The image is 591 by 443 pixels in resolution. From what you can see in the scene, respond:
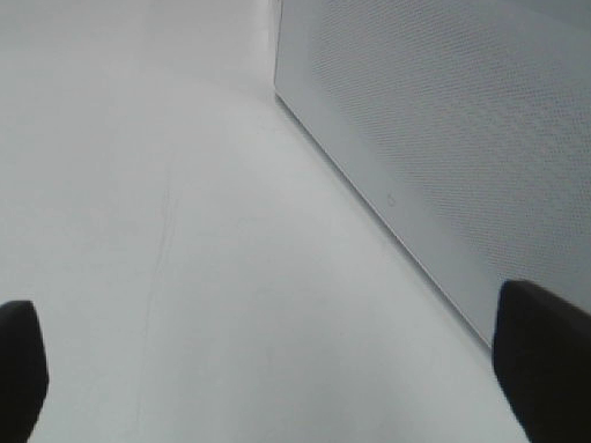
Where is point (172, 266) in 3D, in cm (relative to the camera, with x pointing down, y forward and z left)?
(3.3, 42.1, 9.1)

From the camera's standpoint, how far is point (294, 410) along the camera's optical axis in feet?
1.205

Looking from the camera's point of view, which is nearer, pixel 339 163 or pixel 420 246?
pixel 420 246

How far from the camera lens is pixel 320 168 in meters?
0.497

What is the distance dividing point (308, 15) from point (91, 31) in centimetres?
26.6

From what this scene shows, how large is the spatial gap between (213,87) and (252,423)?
321mm

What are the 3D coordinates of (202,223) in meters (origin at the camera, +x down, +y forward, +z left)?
(0.002, 0.447, 0.073)

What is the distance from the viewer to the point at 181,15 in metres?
0.614

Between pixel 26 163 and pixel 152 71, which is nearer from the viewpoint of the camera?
pixel 26 163

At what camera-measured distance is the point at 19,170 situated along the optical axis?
46.1cm

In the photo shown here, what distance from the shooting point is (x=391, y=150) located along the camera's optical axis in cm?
41.4

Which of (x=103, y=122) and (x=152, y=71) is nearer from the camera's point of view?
(x=103, y=122)

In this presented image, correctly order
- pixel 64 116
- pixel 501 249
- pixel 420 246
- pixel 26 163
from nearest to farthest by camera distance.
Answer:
pixel 501 249 → pixel 420 246 → pixel 26 163 → pixel 64 116

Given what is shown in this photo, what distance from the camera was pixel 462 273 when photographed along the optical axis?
15.74 inches

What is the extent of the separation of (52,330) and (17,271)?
0.057 m

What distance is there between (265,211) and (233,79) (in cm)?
16.8

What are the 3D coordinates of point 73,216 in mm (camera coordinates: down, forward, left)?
(-4, 439, 172)

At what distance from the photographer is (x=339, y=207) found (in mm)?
472

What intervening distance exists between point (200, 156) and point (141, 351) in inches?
7.13

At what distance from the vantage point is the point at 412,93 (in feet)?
1.218

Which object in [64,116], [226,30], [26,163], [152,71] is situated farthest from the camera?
[226,30]

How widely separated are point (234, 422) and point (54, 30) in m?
0.443

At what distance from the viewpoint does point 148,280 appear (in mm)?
412
